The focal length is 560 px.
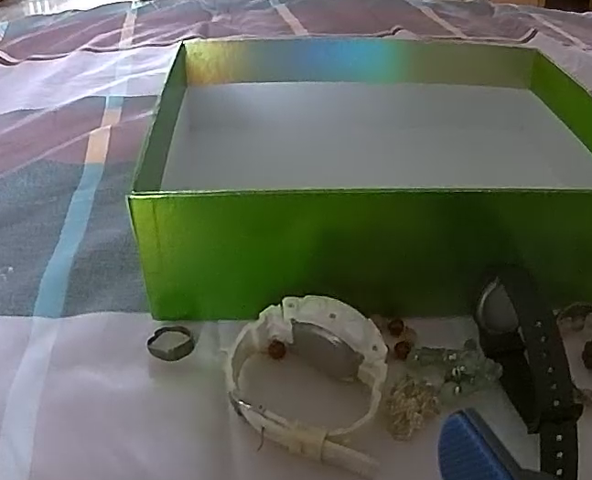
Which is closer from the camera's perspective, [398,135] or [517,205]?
[517,205]

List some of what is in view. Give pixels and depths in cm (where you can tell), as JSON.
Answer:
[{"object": "small dark ring", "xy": [171, 345]}, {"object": "patchwork cloth", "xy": [23, 240], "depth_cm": 31.2}, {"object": "white watch", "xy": [311, 372], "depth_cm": 24.4}, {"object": "open green box", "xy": [407, 240], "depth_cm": 23.9}, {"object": "black watch", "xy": [535, 368], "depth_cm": 20.8}]

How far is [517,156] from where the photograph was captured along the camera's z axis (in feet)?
1.30

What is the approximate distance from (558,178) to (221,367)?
0.28 meters

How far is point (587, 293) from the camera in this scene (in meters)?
0.27

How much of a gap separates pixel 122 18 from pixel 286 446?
2.105ft

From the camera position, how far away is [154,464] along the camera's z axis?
203mm

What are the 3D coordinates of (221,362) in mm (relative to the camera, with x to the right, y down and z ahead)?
(-32, 55, 246)

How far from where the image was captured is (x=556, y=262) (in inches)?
10.00

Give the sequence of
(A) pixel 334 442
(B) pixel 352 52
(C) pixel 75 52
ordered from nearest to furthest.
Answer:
(A) pixel 334 442 < (B) pixel 352 52 < (C) pixel 75 52

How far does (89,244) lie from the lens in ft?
1.01

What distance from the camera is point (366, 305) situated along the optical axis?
26.3 centimetres

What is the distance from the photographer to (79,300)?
10.72 inches

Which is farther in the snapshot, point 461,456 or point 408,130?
point 408,130

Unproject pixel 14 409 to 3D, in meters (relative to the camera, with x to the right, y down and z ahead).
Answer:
(-0.122, 0.075, 0.217)

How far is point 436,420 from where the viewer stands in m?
0.23

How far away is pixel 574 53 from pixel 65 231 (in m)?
0.62

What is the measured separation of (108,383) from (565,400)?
0.632 feet
